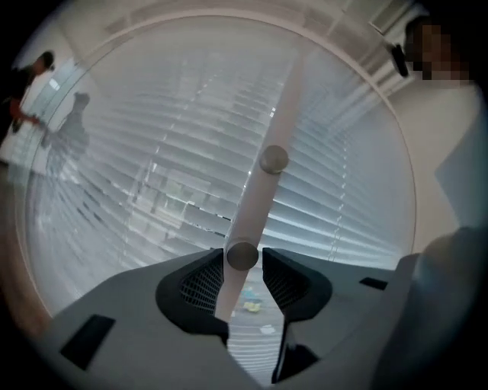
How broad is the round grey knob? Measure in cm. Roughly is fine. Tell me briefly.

About 3cm.

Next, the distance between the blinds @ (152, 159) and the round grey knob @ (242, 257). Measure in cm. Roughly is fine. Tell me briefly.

approx 17cm

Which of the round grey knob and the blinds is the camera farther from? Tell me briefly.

The blinds are the more distant one.

